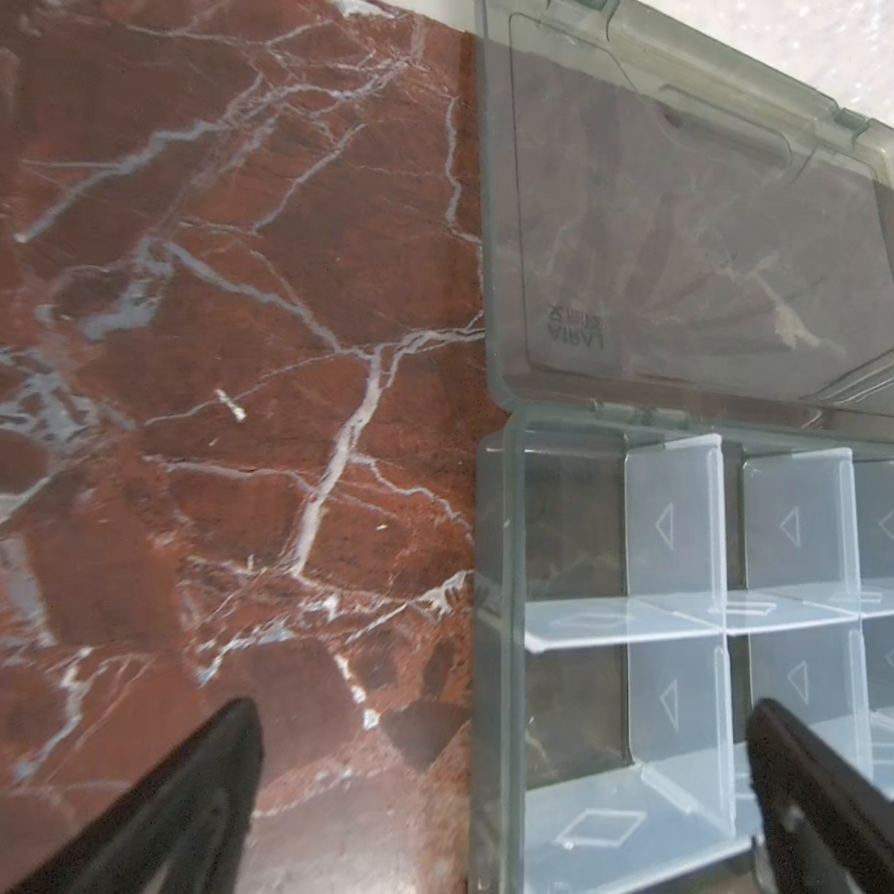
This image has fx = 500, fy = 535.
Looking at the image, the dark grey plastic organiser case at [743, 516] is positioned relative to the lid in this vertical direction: down.
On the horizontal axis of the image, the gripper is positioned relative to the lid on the left.
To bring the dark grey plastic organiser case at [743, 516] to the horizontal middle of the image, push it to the left.
